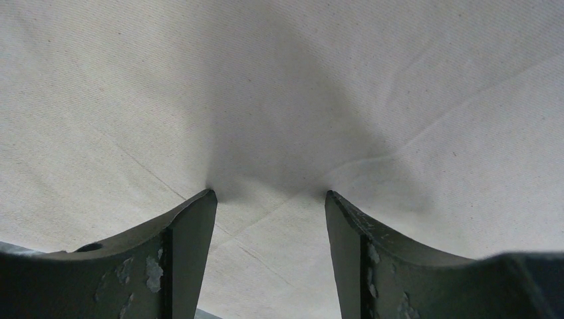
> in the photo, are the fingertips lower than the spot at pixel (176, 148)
yes
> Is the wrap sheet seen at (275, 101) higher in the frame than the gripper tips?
yes
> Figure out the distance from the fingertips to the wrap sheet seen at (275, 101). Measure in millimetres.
51
